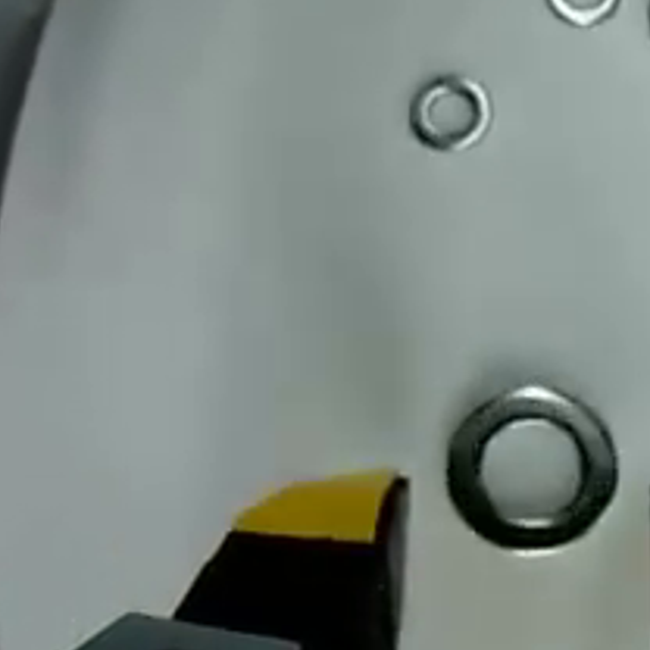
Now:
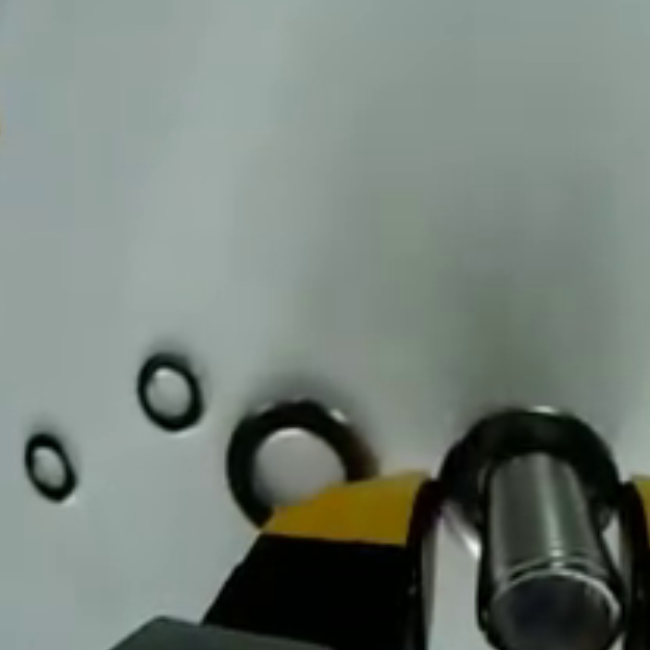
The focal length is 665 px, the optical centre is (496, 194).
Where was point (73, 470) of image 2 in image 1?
[483, 107]
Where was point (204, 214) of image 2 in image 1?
out of view
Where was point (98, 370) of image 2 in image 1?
[497, 4]
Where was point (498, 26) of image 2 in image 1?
out of view
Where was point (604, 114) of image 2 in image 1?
out of view
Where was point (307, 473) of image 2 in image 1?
out of view
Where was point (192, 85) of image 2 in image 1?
out of view
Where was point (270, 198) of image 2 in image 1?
out of view
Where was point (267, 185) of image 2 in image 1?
out of view
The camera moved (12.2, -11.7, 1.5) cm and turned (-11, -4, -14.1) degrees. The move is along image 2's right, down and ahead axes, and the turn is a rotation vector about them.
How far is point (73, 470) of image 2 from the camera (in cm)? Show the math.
In image 1: (483, 107)
Lens distortion: too large to triangulate
Depth ≈ 13.2 cm
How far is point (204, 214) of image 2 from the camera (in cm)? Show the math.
In image 1: out of view, so can't triangulate
Depth ≈ 14.0 cm
